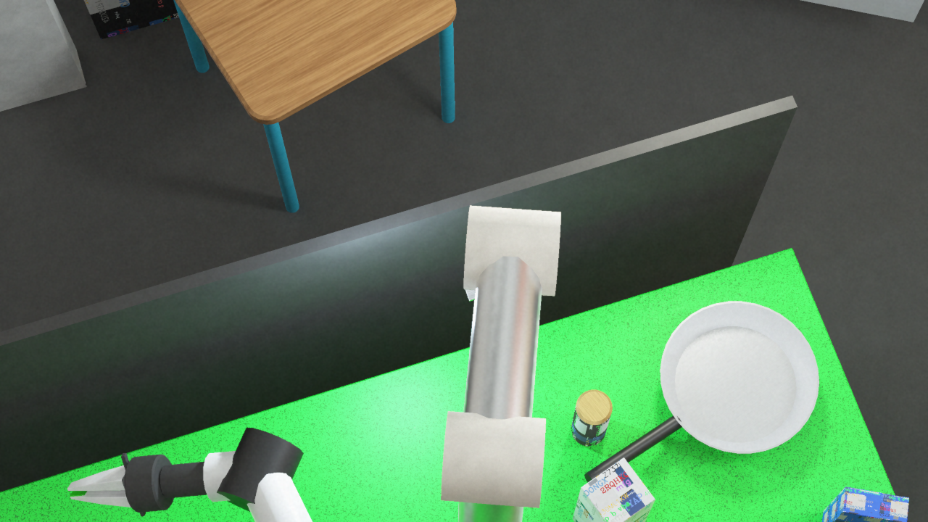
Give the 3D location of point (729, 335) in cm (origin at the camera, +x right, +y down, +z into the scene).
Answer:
(41.2, 11.5, 264.7)

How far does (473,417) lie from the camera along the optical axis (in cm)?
194.5

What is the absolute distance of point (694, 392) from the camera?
2.615 meters

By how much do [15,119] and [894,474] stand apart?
76.36 inches

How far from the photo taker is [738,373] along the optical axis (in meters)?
2.625

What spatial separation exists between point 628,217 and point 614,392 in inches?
11.38

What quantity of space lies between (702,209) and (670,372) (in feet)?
1.065

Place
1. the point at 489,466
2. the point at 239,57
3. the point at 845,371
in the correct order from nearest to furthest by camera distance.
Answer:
1. the point at 489,466
2. the point at 239,57
3. the point at 845,371

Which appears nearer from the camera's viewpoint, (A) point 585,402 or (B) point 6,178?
(A) point 585,402

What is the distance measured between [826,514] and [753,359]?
0.871 ft

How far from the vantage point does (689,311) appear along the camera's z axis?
8.744ft

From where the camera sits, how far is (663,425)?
2.552 meters

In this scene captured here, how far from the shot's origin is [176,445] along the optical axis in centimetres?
259.3

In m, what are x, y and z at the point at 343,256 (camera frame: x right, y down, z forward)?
(-0.175, -0.007, 2.481)

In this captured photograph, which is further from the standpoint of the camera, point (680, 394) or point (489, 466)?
point (680, 394)

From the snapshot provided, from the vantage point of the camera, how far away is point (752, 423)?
2598mm

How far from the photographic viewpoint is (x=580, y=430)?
2.521 metres
